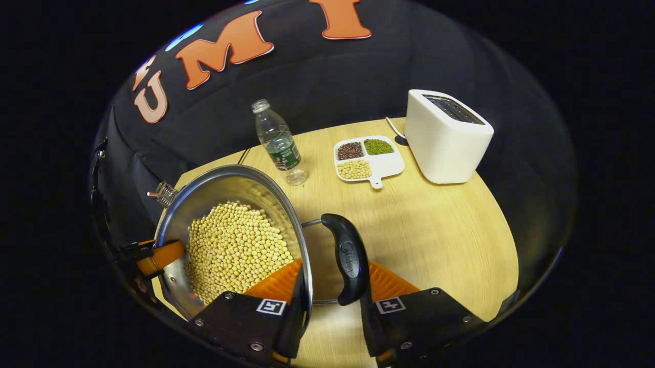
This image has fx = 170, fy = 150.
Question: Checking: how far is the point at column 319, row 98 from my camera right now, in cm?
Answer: It's about 49.3 centimetres away.

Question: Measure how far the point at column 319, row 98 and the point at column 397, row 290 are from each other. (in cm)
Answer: About 62.7 centimetres, straight-line.

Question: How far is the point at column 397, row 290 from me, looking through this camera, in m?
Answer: About 0.082 metres.

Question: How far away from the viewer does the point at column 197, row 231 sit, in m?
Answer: It's roughly 0.219 metres from the lens.

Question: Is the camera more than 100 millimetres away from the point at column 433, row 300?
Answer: Nope

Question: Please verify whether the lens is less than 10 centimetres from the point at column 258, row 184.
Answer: Nope

